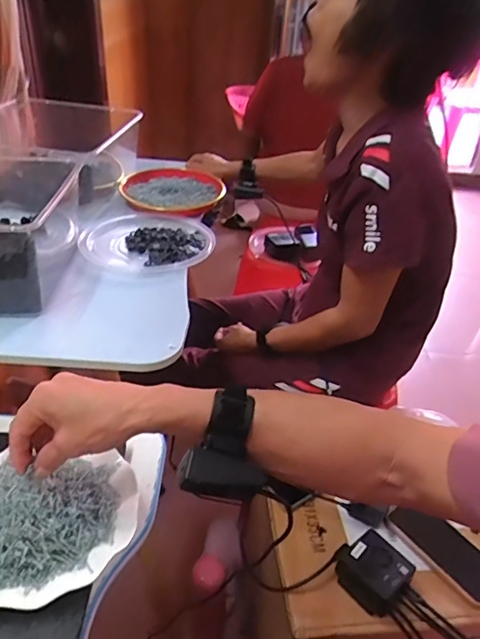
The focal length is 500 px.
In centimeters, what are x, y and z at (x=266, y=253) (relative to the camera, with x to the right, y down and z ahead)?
(7.4, -18.8, 143.1)

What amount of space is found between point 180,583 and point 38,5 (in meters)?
2.091

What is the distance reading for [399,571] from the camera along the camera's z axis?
2.146 ft

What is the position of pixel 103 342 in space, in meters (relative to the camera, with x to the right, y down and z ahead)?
(-0.182, 0.031, 0.671)

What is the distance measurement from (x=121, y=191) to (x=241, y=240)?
63.51 inches

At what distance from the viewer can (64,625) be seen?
429 mm

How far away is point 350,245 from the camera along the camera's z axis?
76.0 cm

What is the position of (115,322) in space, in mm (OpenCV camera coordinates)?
(-177, 4, 714)

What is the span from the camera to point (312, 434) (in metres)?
0.430

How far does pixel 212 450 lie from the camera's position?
42.3 centimetres

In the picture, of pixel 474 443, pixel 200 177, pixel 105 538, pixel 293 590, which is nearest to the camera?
pixel 474 443

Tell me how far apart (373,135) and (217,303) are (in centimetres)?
58.5

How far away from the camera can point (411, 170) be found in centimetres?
65.8

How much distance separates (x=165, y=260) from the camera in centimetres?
85.5

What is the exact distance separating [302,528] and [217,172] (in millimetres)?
837

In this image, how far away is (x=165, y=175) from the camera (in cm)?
118.5

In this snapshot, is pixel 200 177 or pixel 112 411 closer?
pixel 112 411

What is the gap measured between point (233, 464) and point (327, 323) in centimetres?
47.5

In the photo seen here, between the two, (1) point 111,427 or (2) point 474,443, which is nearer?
(2) point 474,443

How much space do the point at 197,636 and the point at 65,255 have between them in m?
0.759

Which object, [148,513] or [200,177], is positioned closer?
[148,513]

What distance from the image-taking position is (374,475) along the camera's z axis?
42.5cm

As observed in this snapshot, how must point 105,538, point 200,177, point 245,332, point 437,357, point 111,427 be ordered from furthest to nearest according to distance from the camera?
1. point 437,357
2. point 200,177
3. point 245,332
4. point 105,538
5. point 111,427
